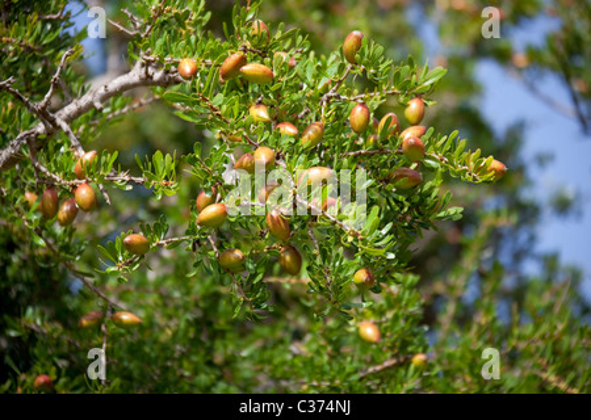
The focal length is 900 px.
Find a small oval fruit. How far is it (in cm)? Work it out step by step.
Pixel: (405, 177)
Edge pixels: (389, 177), (422, 179)
Apparent size = √((422 - 389)² + (179 - 177)²) = 33 px
Real size ≈ 2.9 cm
Depth = focal length × real size / apparent size = 900 × 2.9 / 33 = 79.1 cm
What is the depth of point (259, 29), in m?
0.83
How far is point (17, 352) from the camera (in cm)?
105.3
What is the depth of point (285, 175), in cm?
76.5
